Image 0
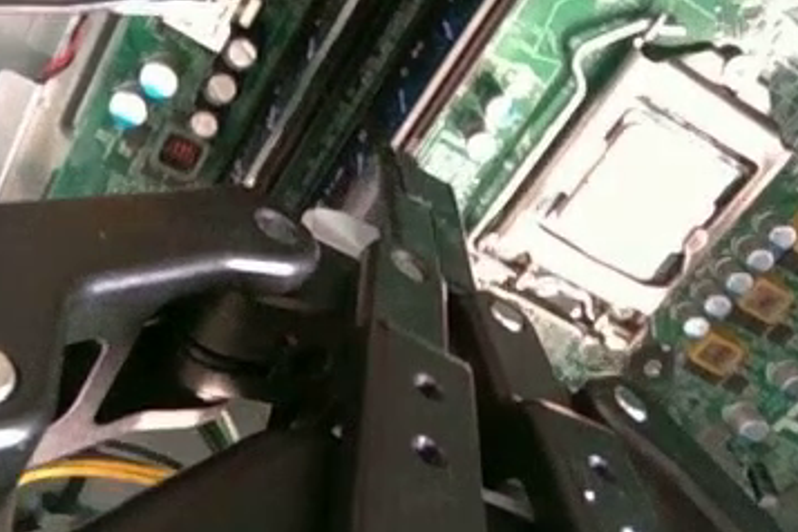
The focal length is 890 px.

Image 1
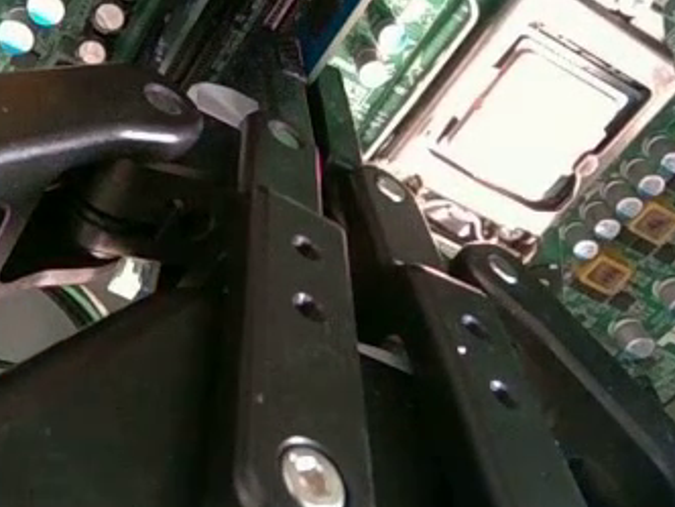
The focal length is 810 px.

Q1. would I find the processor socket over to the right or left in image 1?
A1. right

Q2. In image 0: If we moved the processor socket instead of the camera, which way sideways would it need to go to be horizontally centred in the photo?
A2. left

